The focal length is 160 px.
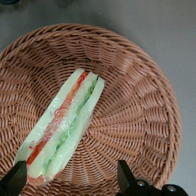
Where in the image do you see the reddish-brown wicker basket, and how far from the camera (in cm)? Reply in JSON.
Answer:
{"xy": [142, 105], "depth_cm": 24.3}

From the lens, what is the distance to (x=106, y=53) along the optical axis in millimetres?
217

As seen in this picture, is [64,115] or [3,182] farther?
[64,115]

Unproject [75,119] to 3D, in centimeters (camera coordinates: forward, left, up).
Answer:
(19.7, 2.8, -2.7)

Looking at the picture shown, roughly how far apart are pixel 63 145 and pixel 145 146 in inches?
5.37

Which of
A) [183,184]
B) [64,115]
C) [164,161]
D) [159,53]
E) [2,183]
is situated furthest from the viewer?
[183,184]

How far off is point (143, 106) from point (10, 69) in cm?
20.2

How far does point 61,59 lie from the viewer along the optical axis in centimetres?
24.3

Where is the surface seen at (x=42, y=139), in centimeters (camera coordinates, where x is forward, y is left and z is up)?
(17.4, 6.2, -4.6)

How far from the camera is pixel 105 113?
24.9 centimetres

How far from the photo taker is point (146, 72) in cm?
20.4

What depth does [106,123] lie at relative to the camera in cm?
25.3

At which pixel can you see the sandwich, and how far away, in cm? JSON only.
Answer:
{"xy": [64, 127], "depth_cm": 18.8}

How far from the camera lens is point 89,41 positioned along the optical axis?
0.205 m

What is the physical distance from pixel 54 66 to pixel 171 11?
0.190 metres

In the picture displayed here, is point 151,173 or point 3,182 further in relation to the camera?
point 151,173

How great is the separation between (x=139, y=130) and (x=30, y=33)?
8.17 inches

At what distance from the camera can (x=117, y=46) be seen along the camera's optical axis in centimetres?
19.5

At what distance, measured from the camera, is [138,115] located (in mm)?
247
